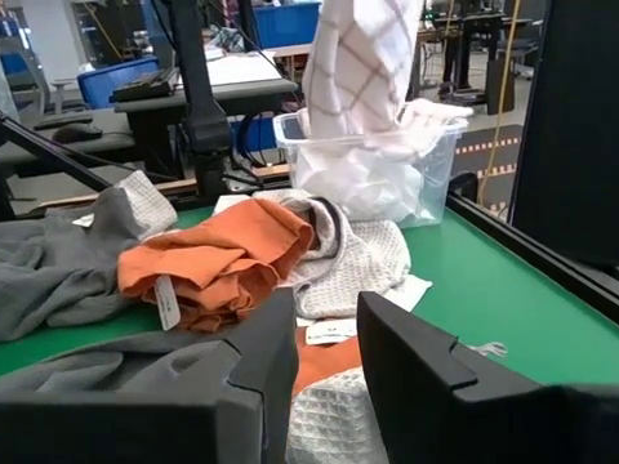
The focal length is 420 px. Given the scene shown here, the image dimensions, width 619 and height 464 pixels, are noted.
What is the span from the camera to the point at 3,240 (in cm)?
59.8

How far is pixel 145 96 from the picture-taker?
105.6 centimetres

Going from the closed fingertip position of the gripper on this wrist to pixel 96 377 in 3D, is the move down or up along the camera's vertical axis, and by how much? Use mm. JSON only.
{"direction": "down", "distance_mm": 104}

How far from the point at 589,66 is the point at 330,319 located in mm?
1830

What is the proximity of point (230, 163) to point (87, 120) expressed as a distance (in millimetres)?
737

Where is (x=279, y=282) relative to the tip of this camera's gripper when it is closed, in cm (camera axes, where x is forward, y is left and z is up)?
(34.1, 3.8, -3.6)

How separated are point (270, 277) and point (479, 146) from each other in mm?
3799

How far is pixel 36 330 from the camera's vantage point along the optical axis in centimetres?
46.3

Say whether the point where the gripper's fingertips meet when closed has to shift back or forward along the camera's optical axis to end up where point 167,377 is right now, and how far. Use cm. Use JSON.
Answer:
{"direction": "forward", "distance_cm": 22.3}

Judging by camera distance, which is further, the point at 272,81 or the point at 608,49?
the point at 608,49

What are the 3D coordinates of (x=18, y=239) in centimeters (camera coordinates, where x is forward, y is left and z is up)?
(60.0, 43.5, -1.1)

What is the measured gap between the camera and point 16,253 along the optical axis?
535 millimetres

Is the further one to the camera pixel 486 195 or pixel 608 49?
pixel 486 195

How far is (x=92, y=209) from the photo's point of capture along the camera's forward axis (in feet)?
2.089

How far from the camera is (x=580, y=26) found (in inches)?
65.67

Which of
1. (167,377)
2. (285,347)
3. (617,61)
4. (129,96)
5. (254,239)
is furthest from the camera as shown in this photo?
(617,61)

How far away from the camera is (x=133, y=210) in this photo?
62.2cm

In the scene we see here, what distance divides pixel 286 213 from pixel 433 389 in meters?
0.410

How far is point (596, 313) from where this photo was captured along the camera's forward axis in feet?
1.421

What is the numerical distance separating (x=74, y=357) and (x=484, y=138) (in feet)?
13.758

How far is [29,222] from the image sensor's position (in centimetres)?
63.2

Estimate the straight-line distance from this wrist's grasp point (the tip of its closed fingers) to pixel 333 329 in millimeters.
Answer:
305

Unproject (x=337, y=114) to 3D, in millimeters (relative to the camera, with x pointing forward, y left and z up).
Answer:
(540, -35, 151)

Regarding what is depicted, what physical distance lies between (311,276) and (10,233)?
0.482 metres

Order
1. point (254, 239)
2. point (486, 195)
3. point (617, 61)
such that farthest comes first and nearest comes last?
point (486, 195) → point (617, 61) → point (254, 239)

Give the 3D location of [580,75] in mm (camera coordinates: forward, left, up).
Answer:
(1724, -1086, 628)
